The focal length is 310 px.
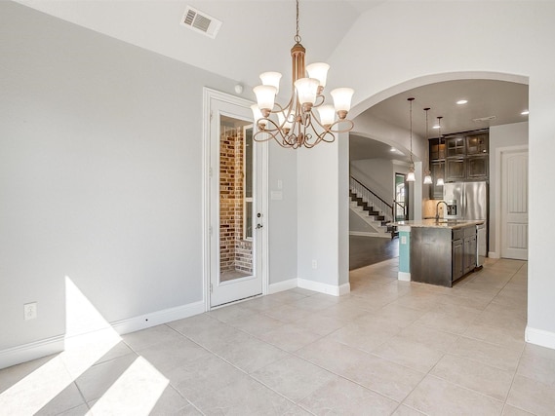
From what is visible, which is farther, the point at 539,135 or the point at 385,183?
the point at 385,183

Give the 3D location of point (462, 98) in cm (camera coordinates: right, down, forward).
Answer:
(322, -190, 537)

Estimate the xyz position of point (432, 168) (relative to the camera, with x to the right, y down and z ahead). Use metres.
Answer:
(4.11, -1.06, 8.20)

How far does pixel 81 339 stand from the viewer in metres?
2.71

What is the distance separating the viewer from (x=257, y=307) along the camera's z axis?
3.72m

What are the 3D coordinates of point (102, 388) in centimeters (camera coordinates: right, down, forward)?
(-116, 120, 208)

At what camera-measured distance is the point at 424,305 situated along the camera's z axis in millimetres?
3799

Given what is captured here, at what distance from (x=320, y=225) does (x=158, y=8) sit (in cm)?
305

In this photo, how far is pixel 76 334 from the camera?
8.83ft

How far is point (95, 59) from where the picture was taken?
2.76m

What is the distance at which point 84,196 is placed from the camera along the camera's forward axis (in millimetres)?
2719

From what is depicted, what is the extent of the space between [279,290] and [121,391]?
2.55 m

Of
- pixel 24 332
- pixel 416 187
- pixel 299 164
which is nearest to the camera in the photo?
pixel 24 332

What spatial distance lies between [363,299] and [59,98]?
3861 mm

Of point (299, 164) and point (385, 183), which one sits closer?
point (299, 164)

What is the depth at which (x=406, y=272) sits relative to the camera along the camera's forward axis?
5062mm

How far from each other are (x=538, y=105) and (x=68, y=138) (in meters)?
4.07

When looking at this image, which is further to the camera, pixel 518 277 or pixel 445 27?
pixel 518 277

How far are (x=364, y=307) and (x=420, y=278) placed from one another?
5.60 ft

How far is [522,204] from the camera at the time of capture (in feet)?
22.4

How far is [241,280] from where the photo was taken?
3.95m

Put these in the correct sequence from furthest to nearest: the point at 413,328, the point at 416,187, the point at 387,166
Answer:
the point at 387,166, the point at 416,187, the point at 413,328

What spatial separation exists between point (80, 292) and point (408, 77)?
12.9ft
